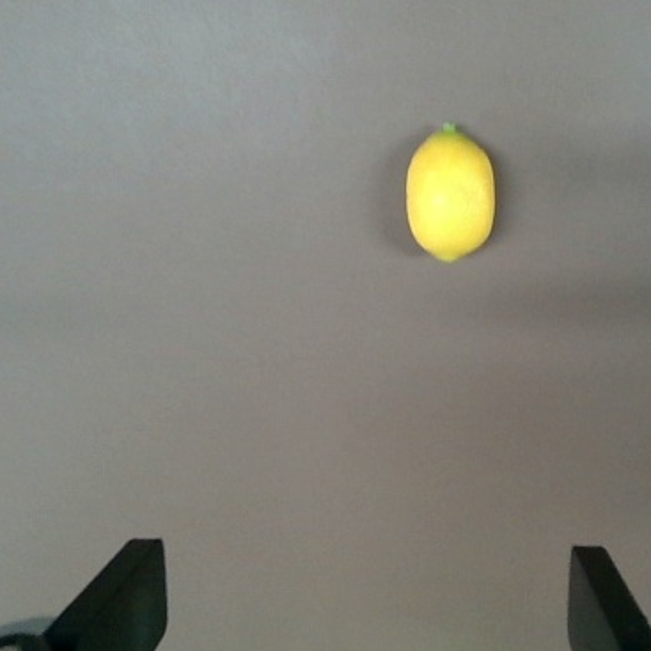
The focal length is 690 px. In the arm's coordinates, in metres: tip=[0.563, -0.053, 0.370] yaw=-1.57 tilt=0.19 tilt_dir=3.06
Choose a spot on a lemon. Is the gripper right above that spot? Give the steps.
Lemon: pixel (451, 204)
Where the gripper would land: (405, 266)
Gap right in the image ≈ 0.033 m
Gap up in the image ≈ 0.053 m
Image right, in the arm's axes = (cos(yaw), sin(yaw)) = (cos(-1.57), sin(-1.57)) = (0.001, -1.000)
Image up, in the arm's axes = (-sin(yaw), cos(yaw)) = (1.000, 0.001)
Move = gap right × image right + gap up × image up = 0.033 × (0.001, -1.000) + 0.053 × (1.000, 0.001) = (0.053, -0.033) m
New position = tip + move = (0.563, -0.053) + (0.053, -0.033) = (0.616, -0.086) m
Length of the move = √(0.053² + (-0.033)²) = 0.062 m
Lined up (within 0.02 m)? 0.062 ≥ 0.02, so no
